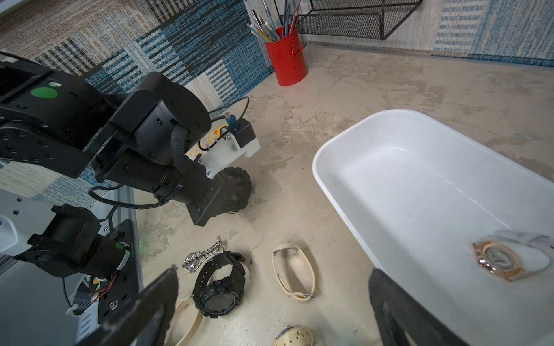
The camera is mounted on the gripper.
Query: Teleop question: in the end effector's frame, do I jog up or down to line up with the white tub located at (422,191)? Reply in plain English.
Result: Go down.
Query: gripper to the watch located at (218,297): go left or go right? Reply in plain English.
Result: Left!
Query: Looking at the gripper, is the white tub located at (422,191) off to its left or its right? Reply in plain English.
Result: Going by the photo, right.
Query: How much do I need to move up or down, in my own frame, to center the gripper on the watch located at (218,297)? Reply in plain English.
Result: 16.0 centimetres down in the wrist view.
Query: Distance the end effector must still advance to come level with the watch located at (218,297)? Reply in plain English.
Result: Still 9.4 centimetres.
